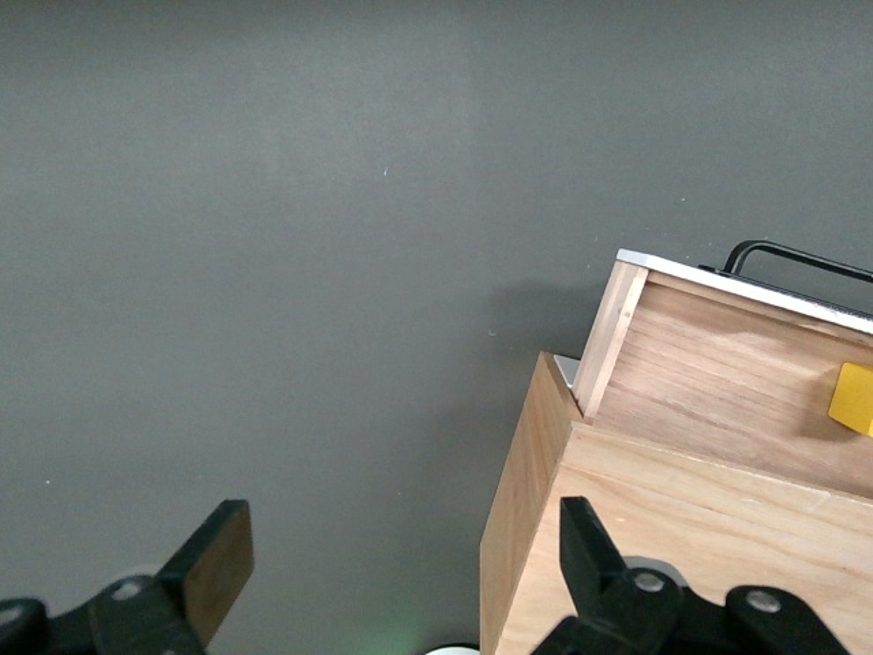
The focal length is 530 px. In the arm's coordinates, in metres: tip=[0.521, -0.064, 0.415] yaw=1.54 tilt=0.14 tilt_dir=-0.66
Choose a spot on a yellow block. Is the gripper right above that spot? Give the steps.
Yellow block: pixel (853, 396)
Spot straight below the gripper: (464, 311)
Gap right in the picture ~ 0.323 m
Gap up in the picture ~ -0.048 m
Picture right, in the arm's axes = (cos(yaw), sin(yaw)) = (cos(1.54), sin(1.54)) = (0.031, 1.000)
Picture up, in the arm's axes = (-sin(yaw), cos(yaw)) = (-1.000, 0.031)
Move = gap right * picture right + gap up * picture up = 0.323 * (0.031, 1.000) + (-0.048) * (-1.000, 0.031) = (0.058, 0.322) m
New position = tip + move = (0.521, -0.064) + (0.058, 0.322) = (0.579, 0.258) m
Length of the move = sqrt(0.058**2 + 0.322**2) = 0.327 m
Lined up (within 0.02 m)? 0.327 >= 0.02, so no
